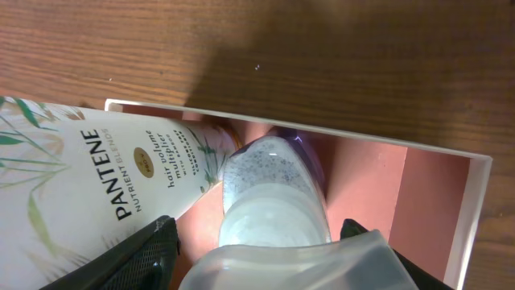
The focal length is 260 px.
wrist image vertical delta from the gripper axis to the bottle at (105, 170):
1.1 in up.
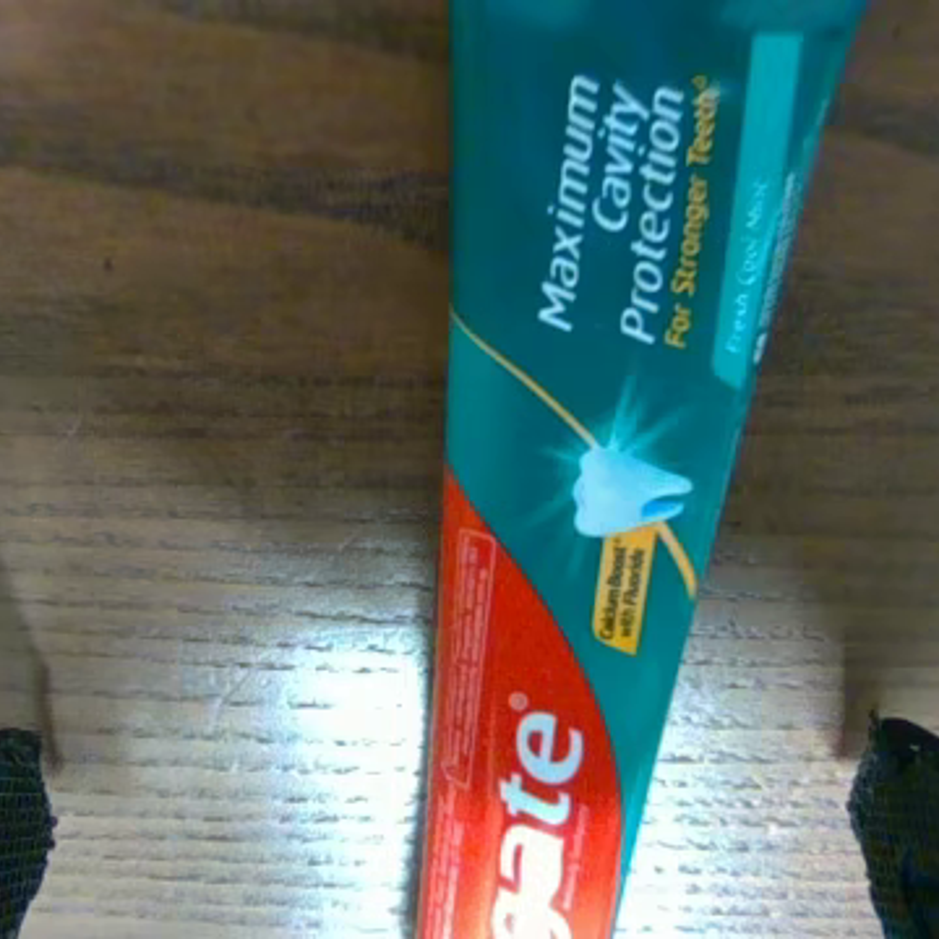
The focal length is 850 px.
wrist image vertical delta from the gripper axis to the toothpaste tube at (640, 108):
2.7 in up.
